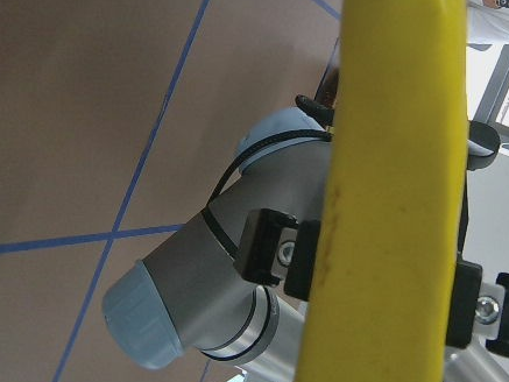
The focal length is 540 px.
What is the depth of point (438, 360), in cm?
11.0
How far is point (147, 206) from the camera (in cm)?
70.3
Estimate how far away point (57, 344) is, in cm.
65.2
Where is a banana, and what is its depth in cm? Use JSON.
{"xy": [375, 332], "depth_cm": 10.7}
